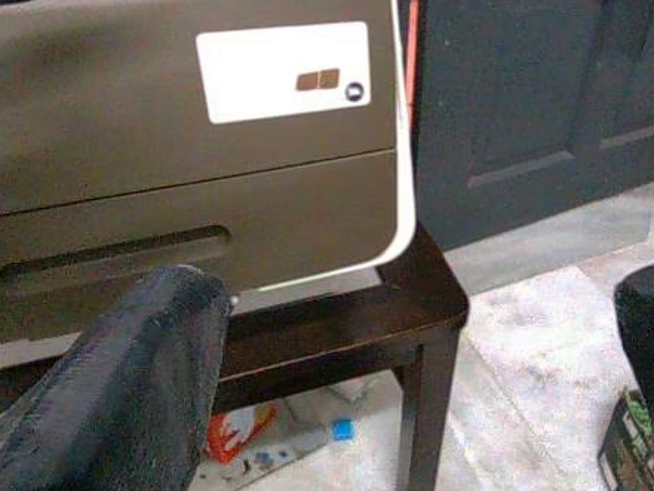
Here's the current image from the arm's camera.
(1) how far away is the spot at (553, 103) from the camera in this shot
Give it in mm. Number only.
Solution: 1014
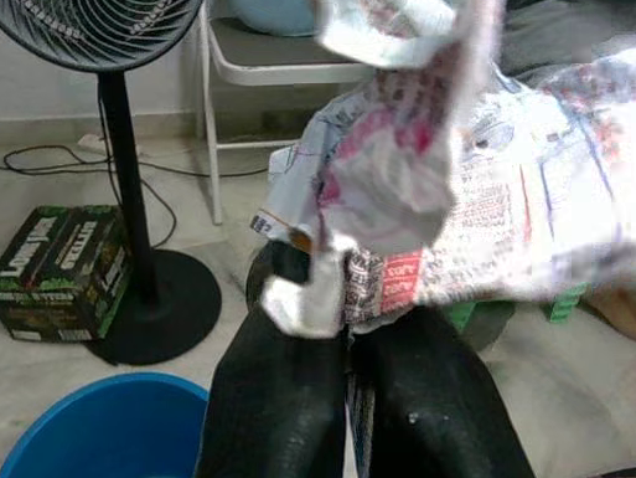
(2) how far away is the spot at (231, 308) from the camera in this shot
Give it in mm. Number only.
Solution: 1028
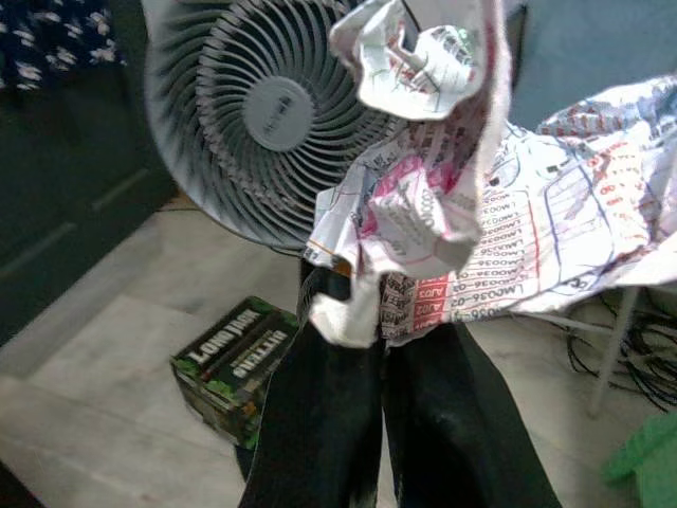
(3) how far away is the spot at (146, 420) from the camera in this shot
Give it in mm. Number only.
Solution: 855
